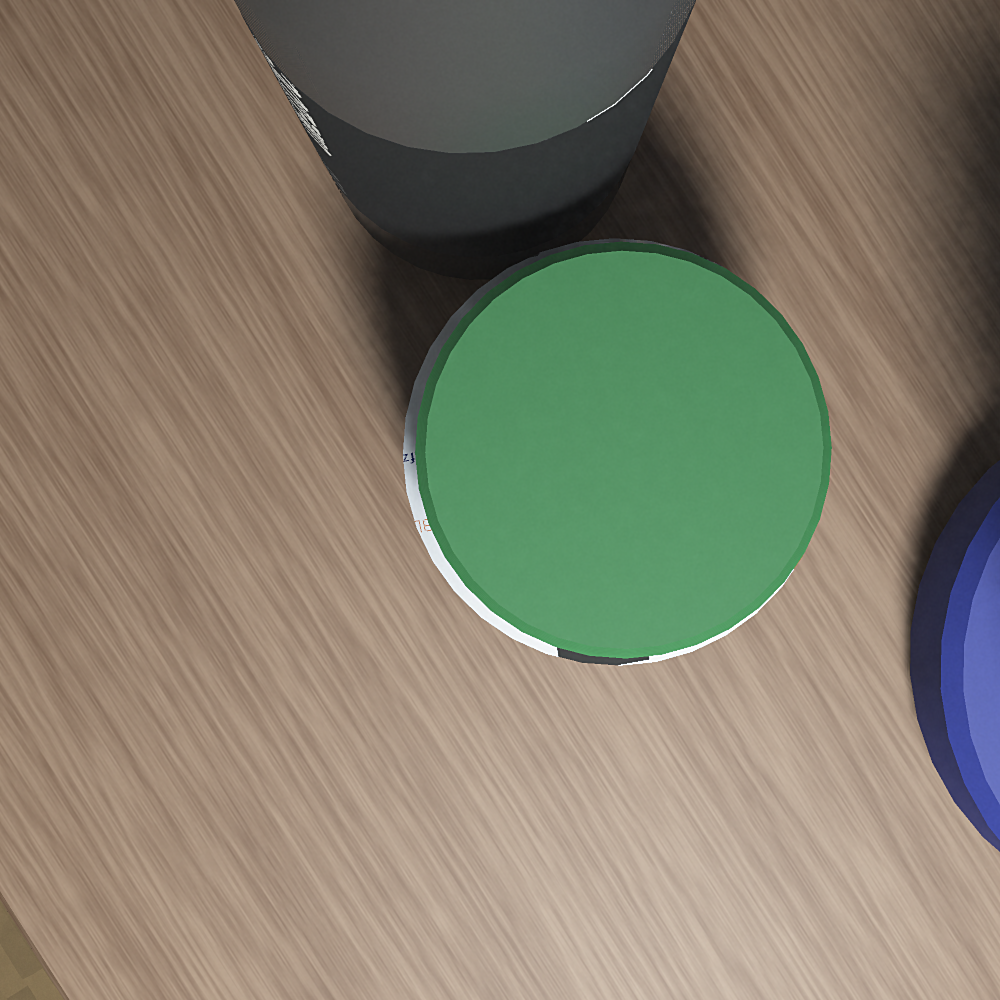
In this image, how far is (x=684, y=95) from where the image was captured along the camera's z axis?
1.281ft

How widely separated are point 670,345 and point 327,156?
0.074m

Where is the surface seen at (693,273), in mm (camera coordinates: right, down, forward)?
(36, -42, 295)

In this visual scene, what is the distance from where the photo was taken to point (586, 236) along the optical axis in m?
0.391

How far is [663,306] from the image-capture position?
0.970 ft

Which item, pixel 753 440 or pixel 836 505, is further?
pixel 836 505

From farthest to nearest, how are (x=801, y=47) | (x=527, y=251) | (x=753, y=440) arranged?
(x=801, y=47)
(x=527, y=251)
(x=753, y=440)

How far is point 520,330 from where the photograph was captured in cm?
29.6

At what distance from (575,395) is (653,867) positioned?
14.9 cm

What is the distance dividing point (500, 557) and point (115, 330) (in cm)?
14.4

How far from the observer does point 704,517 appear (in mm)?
296

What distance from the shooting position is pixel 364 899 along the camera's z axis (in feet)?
1.288

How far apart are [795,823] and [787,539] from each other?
122mm

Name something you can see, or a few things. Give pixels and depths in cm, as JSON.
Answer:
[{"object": "jar", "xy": [617, 451], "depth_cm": 29.6}]

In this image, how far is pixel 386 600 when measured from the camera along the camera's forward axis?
15.42 inches

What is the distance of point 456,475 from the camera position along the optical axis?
296mm

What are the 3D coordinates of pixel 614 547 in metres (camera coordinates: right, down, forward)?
(0.021, 0.009, 0.296)

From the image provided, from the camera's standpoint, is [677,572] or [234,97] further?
[234,97]
